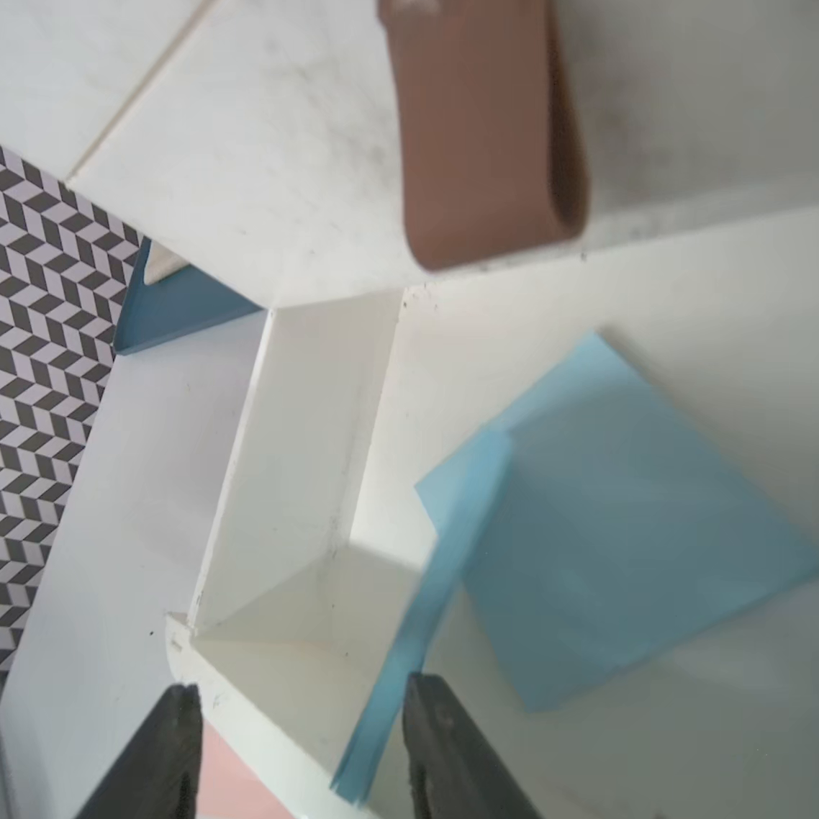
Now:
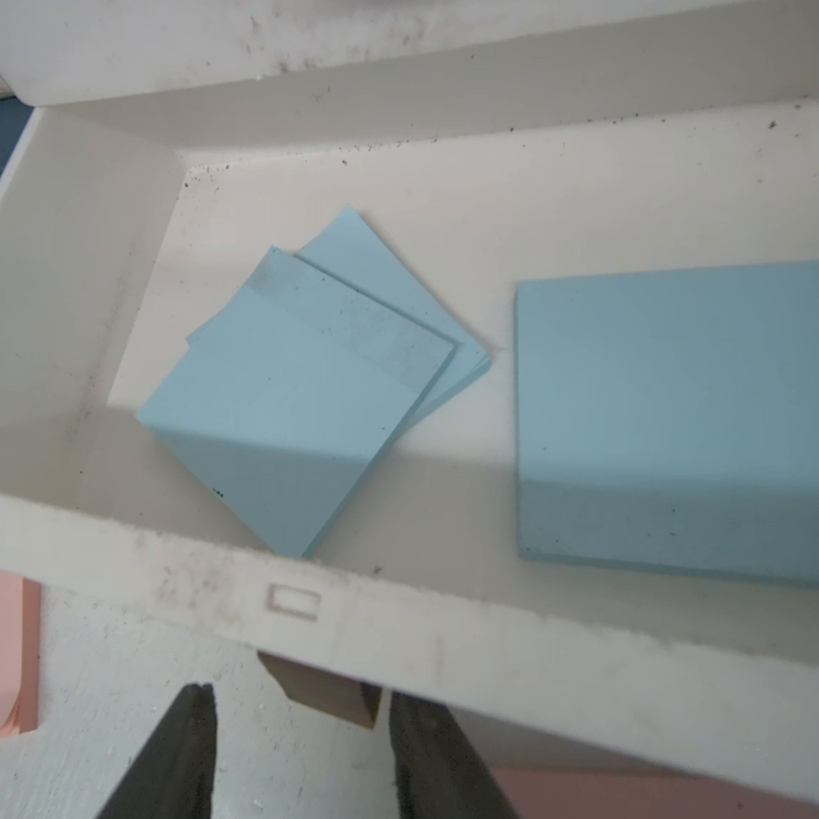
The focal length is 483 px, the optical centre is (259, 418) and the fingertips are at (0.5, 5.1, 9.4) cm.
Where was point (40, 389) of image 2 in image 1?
[302, 550]
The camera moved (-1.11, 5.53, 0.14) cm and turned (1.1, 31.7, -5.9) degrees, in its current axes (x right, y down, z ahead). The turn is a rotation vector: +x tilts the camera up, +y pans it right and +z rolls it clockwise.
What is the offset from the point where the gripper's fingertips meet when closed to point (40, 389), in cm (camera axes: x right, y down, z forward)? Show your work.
Same point in image 1: (302, 550)
Lens distortion: small
Without the rotation = (302, 550) rotated by (-1.1, -31.7, 5.9) degrees = (-1, 566)
Parallax in y = 566 − 389 = 177 px
Pixels from centre = 566 − 418 = 148 px
Depth = (focal length × move down − pixels from centre × move ahead) ÷ parallax = (483 × 5.53 − 148 × 0.14) ÷ 177 = (2670.99 − 20.72) ÷ 177 = 2650.27 ÷ 177 = 15.0 cm
Right of the camera = (x − centre x) × depth ÷ focal length = (40 − 259) × 15.0 ÷ 483 = -6.8 cm
Down from the camera = (y − centre y) × depth ÷ focal length = (389 − 418) × 15.0 ÷ 483 = -0.9 cm
From the fingertips = (right, down, depth) − fingertips = (-6.8, -0.9, 15.0) − (0.5, 5.1, 9.4) = (-7.3, -6.0, 5.6) cm
Would the fingertips close on that exact spot? no
